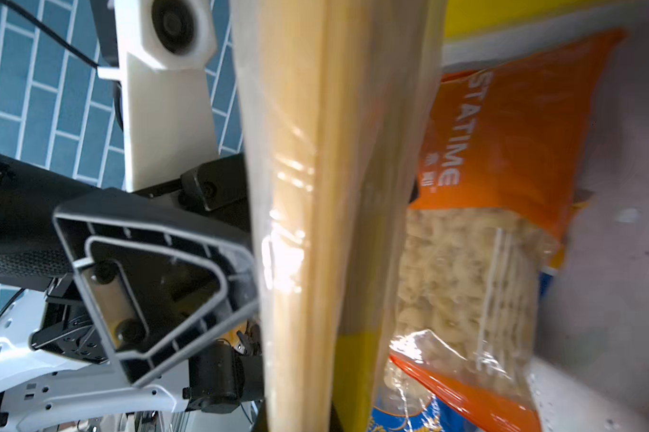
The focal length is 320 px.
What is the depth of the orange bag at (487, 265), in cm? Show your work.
Real span ≈ 24.5 cm
Opposite edges: (460, 413), (527, 57)
Span in the image = √((527 − 460)² + (413 − 57)²) = 362 px
Depth = focal length × real span / span in the image = 320 × 24.5 / 362 = 21.7 cm
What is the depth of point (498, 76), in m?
0.247
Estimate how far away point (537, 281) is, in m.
0.214
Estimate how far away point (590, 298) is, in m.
0.223
